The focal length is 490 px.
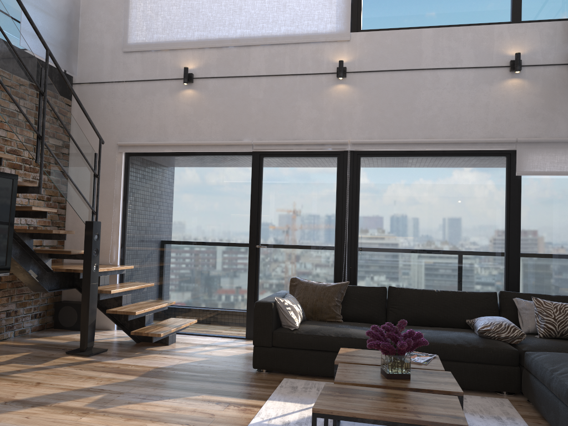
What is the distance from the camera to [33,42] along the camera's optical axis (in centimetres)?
511

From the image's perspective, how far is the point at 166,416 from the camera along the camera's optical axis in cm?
297

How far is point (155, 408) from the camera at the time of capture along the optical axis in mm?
3105

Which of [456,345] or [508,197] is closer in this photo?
[456,345]

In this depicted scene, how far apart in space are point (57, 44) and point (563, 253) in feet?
18.9

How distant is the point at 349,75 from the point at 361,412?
3.86m

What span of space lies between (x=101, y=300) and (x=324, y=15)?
383cm

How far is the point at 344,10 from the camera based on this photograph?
521 centimetres

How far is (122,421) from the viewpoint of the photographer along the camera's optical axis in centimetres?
288

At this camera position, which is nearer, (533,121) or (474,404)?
(474,404)

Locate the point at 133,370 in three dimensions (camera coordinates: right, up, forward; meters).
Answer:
(-1.21, -1.21, 3.95)

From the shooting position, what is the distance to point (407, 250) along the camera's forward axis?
505cm

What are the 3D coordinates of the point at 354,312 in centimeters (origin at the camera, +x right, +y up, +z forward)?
(65, -84, 452)

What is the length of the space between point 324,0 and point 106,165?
306 cm

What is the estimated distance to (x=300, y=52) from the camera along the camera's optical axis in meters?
5.30

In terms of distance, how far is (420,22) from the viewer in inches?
201

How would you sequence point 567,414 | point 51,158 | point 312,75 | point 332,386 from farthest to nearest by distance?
1. point 312,75
2. point 51,158
3. point 567,414
4. point 332,386

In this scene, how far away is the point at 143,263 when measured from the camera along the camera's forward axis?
5635mm

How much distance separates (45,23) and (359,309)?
446 cm

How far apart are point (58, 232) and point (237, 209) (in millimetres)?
1859

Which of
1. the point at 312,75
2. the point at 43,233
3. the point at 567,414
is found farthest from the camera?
the point at 312,75

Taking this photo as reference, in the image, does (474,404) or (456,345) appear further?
(456,345)

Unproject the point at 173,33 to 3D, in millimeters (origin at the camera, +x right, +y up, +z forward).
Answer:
(-1255, 2138, 5605)
